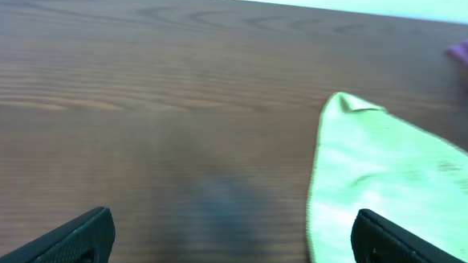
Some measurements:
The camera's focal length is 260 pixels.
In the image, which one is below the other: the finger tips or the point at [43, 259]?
the point at [43, 259]
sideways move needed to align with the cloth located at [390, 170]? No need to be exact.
right by 190 millimetres
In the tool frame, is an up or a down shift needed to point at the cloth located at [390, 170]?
down
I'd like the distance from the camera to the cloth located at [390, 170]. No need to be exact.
about 308 millimetres
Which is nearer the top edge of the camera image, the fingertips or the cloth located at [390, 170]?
the cloth located at [390, 170]
